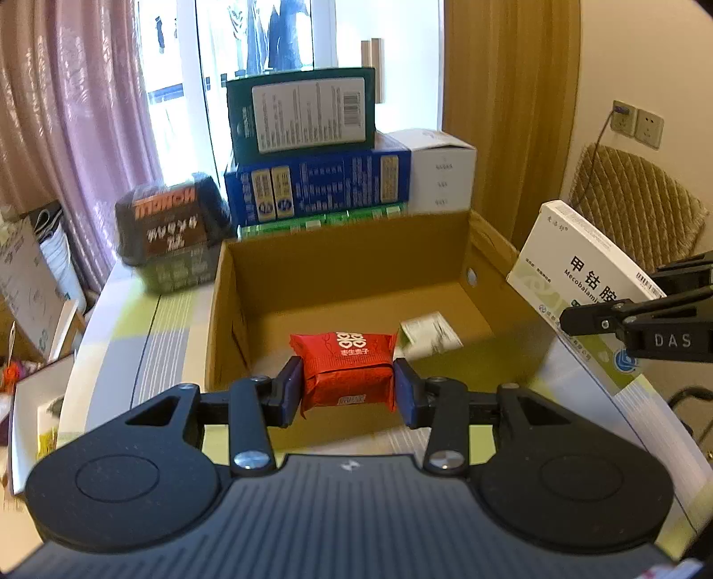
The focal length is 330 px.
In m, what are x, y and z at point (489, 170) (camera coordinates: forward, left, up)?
(0.775, -0.363, 0.294)

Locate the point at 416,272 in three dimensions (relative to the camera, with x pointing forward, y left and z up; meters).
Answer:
(0.476, -0.096, 0.016)

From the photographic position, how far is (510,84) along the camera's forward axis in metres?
0.643

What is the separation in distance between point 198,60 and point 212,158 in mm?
518

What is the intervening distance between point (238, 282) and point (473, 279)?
1.083 feet

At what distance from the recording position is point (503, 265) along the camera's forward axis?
0.374m

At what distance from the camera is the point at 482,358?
27.0cm

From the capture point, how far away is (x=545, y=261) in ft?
0.642

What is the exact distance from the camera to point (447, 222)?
432 mm

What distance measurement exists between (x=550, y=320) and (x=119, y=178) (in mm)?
1613

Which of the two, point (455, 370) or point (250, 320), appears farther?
point (250, 320)

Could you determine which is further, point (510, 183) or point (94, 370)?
point (510, 183)

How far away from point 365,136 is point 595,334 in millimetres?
395

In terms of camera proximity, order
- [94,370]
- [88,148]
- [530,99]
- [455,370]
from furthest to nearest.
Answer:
[88,148]
[530,99]
[94,370]
[455,370]

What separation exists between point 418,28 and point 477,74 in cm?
18.0

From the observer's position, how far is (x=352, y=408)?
26.9 centimetres

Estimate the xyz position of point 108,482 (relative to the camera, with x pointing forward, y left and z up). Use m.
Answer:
(0.043, 0.047, -0.038)

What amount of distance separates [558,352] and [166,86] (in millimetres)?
1733

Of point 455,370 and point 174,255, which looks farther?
point 174,255

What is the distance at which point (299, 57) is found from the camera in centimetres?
160.0

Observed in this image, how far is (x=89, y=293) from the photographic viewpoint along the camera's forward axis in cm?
132.7

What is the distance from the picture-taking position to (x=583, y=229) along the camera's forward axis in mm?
167

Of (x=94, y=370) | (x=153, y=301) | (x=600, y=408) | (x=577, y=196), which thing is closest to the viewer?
(x=600, y=408)
